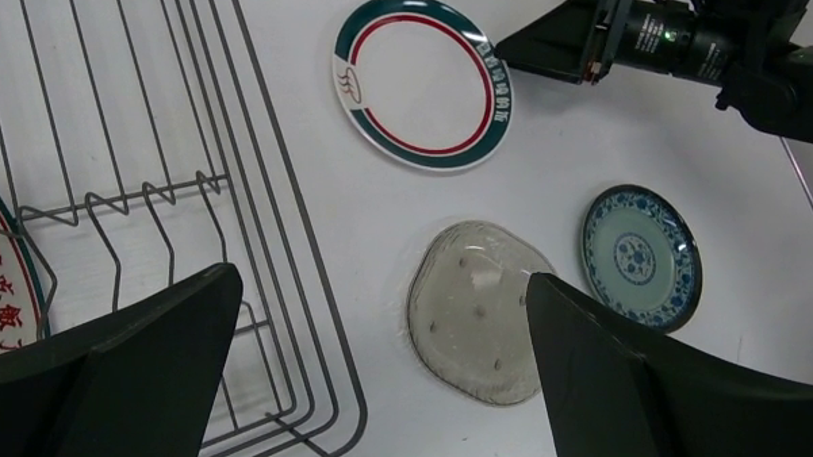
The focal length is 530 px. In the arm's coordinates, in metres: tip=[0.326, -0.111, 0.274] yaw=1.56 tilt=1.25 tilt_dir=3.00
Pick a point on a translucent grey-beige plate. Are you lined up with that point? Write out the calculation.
Translucent grey-beige plate: at (466, 299)
Spot straight below the gripper: (259, 358)
Gap right in the image ≈ 0.165 m
Gap up in the image ≈ 0.056 m
Image right, in the arm's axes = (cos(yaw), sin(yaw)) = (cos(1.56), sin(1.56)) = (0.011, 1.000)
Image up, in the arm's axes = (-sin(yaw), cos(yaw)) = (-1.000, 0.011)
Move = gap right × image right + gap up × image up = 0.165 × (0.011, 1.000) + 0.056 × (-1.000, 0.011) = (-0.054, 0.166) m
New position = tip + move = (0.326, -0.111) + (-0.054, 0.166) = (0.272, 0.055) m
Distance to move = √((-0.054)² + 0.166²) = 0.175 m
Lined up (within 0.02 m)? 0.175 ≥ 0.02, so no
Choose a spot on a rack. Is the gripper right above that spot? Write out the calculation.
Rack: at (126, 137)
Spot straight below the gripper: (259, 358)
Gap right in the image ≈ -0.112 m
Gap up in the image ≈ 0.151 m
Image right, in the arm's axes = (cos(yaw), sin(yaw)) = (cos(1.56), sin(1.56)) = (0.011, 1.000)
Image up, in the arm's axes = (-sin(yaw), cos(yaw)) = (-1.000, 0.011)
Move = gap right × image right + gap up × image up = -0.112 × (0.011, 1.000) + 0.151 × (-1.000, 0.011) = (-0.152, -0.110) m
New position = tip + move = (0.326, -0.111) + (-0.152, -0.110) = (0.174, -0.221) m
Distance to move = √((-0.152)² + (-0.110)²) = 0.188 m
Lined up (within 0.02 m)? 0.188 ≥ 0.02, so no
